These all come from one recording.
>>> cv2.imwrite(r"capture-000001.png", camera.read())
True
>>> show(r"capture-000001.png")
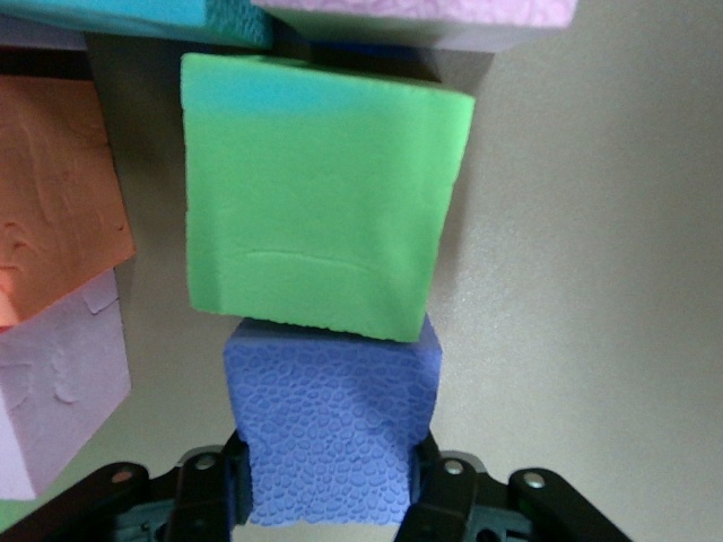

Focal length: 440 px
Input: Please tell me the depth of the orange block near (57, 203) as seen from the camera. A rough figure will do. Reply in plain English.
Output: Relative to the camera, the orange block near (57, 203) sits at a depth of 13 cm.
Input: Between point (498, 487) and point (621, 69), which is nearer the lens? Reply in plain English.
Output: When point (621, 69) and point (498, 487) are compared by distance to the camera, the closer is point (498, 487).
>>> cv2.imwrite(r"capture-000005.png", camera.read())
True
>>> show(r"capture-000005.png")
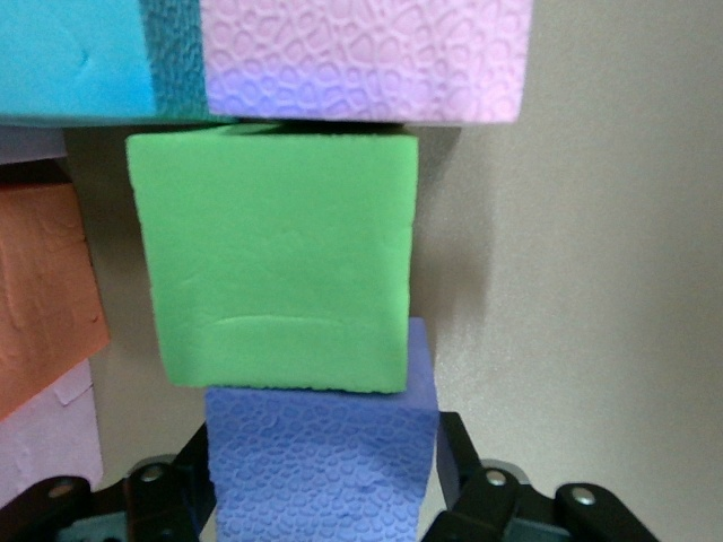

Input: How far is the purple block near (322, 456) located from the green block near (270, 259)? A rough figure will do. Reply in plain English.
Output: As the crow flies, the purple block near (322, 456) to the green block near (270, 259) is 5 cm.
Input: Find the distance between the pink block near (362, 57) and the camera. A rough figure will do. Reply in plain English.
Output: Looking through the camera, the pink block near (362, 57) is about 7 cm away.
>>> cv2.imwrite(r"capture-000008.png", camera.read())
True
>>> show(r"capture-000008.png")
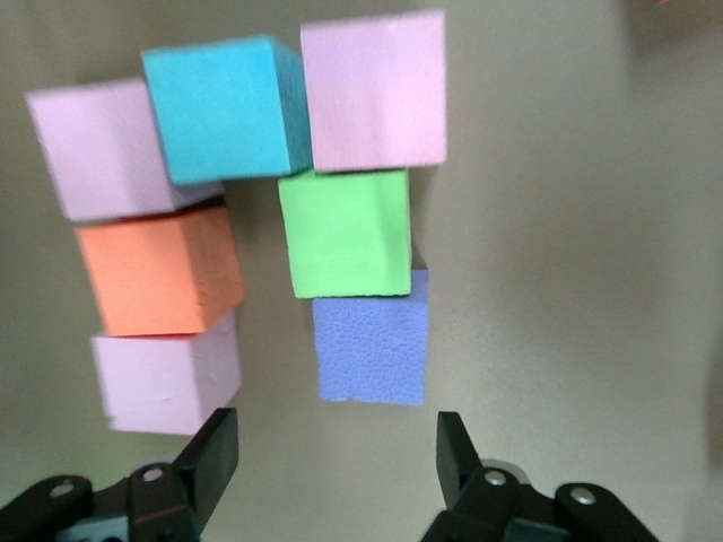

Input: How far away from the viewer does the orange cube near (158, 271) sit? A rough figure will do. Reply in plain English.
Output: The range from the camera to the orange cube near (158, 271) is 22 cm.
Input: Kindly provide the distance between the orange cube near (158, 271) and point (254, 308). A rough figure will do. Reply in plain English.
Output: distance from the orange cube near (158, 271) to point (254, 308) is roughly 8 cm
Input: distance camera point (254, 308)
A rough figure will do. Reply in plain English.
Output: Point (254, 308) has a depth from the camera of 29 cm.
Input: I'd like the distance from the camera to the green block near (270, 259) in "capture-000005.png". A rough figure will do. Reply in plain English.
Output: The green block near (270, 259) in "capture-000005.png" is at a depth of 9 cm.
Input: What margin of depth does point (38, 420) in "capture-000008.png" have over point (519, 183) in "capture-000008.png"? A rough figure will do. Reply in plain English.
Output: From the camera, point (38, 420) in "capture-000008.png" is more distant than point (519, 183) in "capture-000008.png" by 9 cm.
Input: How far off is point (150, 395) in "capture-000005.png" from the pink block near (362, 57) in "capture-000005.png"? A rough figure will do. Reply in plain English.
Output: The distance from the pink block near (362, 57) in "capture-000005.png" to point (150, 395) in "capture-000005.png" is 16 cm.
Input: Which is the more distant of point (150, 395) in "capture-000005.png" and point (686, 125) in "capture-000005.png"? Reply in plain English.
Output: Of the pair point (150, 395) in "capture-000005.png" and point (686, 125) in "capture-000005.png", the one farther out is point (150, 395) in "capture-000005.png".
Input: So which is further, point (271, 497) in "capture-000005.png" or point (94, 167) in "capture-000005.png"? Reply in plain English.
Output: When point (271, 497) in "capture-000005.png" and point (94, 167) in "capture-000005.png" are compared by camera distance, the farther is point (94, 167) in "capture-000005.png".
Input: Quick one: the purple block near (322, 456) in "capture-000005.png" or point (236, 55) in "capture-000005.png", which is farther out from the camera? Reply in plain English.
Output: When point (236, 55) in "capture-000005.png" and the purple block near (322, 456) in "capture-000005.png" are compared by camera distance, the farther is the purple block near (322, 456) in "capture-000005.png".
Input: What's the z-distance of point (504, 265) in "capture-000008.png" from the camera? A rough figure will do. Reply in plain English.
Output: The camera sees point (504, 265) in "capture-000008.png" at a depth of 26 cm.
